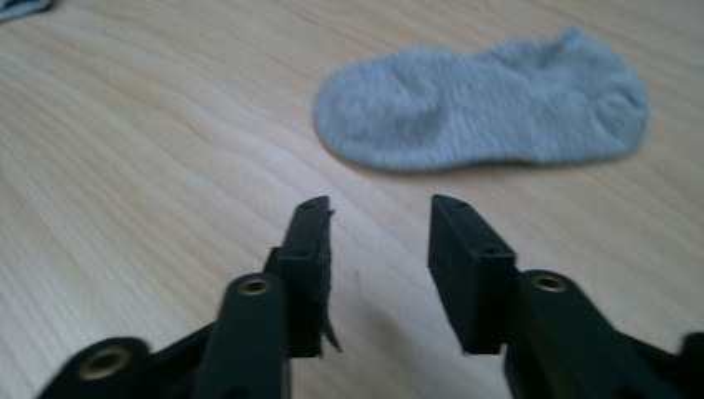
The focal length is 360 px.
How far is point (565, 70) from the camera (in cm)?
19.9
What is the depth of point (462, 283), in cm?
7.6
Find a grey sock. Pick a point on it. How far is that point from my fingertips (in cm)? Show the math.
Where the fingertips would meet: at (379, 220), depth: about 11.2 cm
Grey sock: at (533, 102), depth: about 18.3 cm
Ahead = object depth - fingertip depth = 18.3 - 11.2 = 7.1 cm
Right of the fingertips: about 8.4 cm
Down from the fingertips: about -5.6 cm
Distance = sqrt(ahead^2 + right^2 + down^2) = sqrt(7.1^2 + 8.4^2 + (-5.6)^2) = 12.3 cm
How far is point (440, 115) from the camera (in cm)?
17.4
